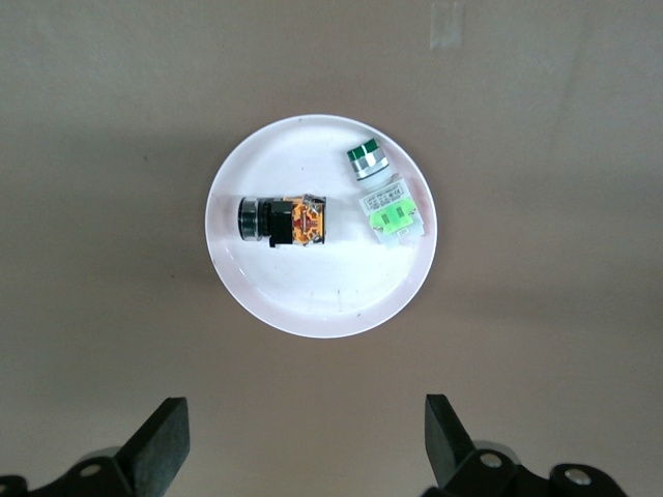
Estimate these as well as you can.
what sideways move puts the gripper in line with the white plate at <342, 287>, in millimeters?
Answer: right 17 mm
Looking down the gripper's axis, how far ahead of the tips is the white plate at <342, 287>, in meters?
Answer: 0.191 m
